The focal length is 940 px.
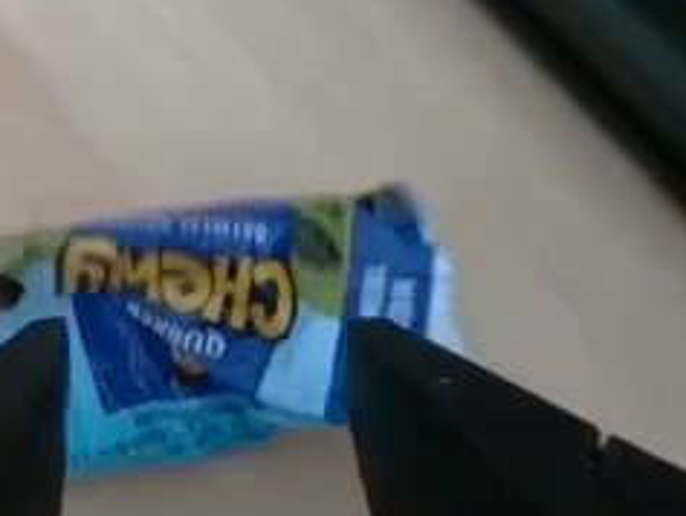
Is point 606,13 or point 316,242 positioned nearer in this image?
point 316,242

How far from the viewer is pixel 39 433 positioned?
0.265ft

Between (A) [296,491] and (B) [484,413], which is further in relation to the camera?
(A) [296,491]

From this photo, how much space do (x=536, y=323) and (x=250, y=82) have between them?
59 millimetres

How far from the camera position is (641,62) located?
0.493 feet

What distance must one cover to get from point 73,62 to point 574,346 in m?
0.09

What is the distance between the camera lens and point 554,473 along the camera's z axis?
7.5 cm

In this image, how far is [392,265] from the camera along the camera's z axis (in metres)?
0.13

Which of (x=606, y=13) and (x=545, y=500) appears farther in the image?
(x=606, y=13)

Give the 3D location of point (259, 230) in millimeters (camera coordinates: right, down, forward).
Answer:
(-12, -4, 126)

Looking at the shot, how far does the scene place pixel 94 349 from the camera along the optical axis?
120mm

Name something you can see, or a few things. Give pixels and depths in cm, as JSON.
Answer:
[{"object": "bar", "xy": [175, 320], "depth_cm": 12.2}]

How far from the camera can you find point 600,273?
15.4 centimetres

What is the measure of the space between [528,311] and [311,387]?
0.136ft

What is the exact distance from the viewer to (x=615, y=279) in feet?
0.50

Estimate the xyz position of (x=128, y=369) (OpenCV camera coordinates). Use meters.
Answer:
(-0.028, 0.015, 0.121)

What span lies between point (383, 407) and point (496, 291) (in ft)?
0.19

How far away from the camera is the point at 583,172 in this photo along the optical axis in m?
0.16
